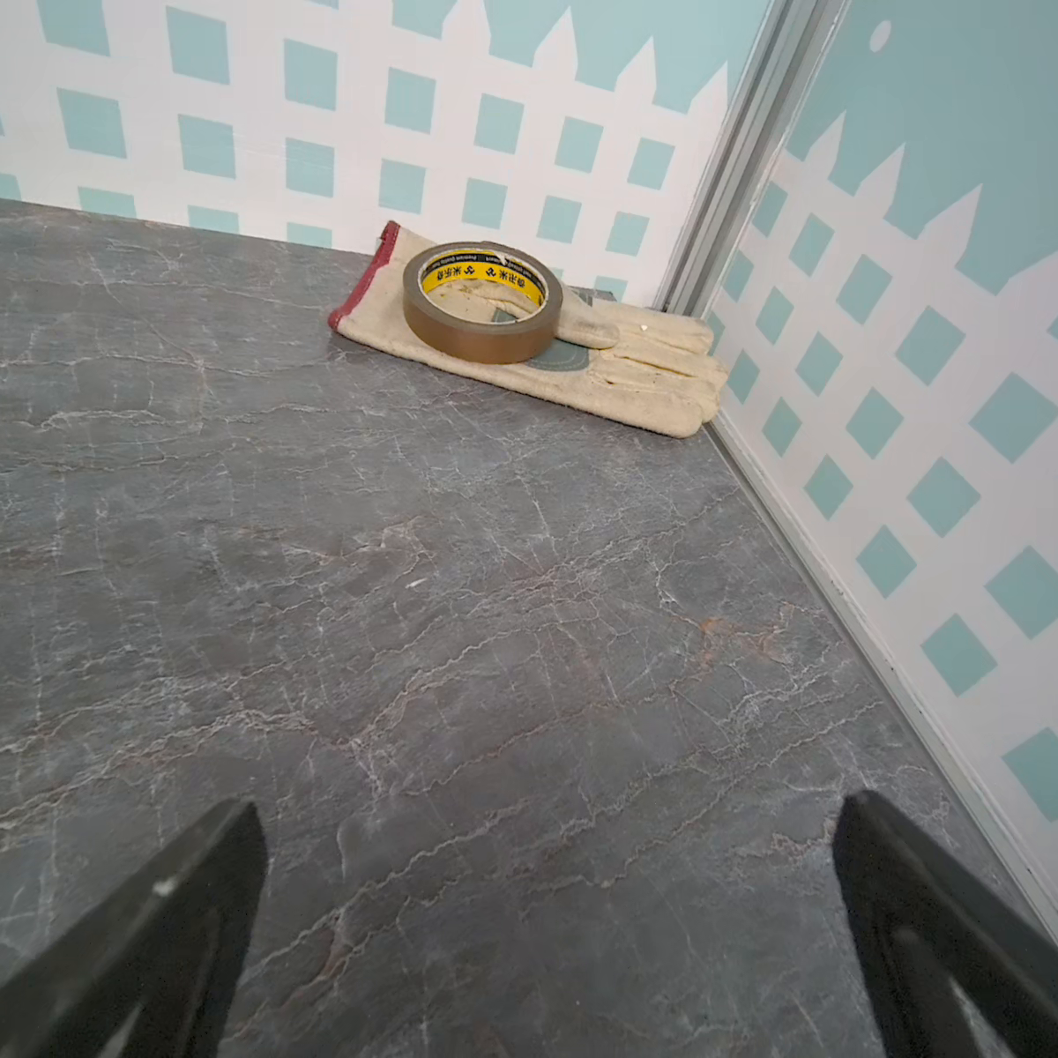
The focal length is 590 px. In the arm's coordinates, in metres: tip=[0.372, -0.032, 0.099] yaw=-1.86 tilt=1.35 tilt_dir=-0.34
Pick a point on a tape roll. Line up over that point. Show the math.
Tape roll: pixel (489, 343)
Where the gripper would land: (456, 1010)
Offset right in the picture: about -0.022 m, after correcting for the viewing angle (in raw pixels, the point is right of the landing spot)
Offset up in the picture: about 0.281 m
Picture right, in the arm's axes = (cos(yaw), sin(yaw)) = (cos(-1.86), sin(-1.86)) = (-0.285, -0.958)
Picture up, in the arm's axes = (-sin(yaw), cos(yaw)) = (0.958, -0.285)
Move = offset right * picture right + offset up * picture up = -0.022 * (-0.285, -0.958) + 0.281 * (0.958, -0.285) = (0.275, -0.059) m
Goal = tip + move = (0.372, -0.032) + (0.275, -0.059) = (0.647, -0.091) m
Length of the move = sqrt(0.275^2 + (-0.059)^2) = 0.281 m
Lined up before moving (within 0.02 m)? 0.281 >= 0.02, so no
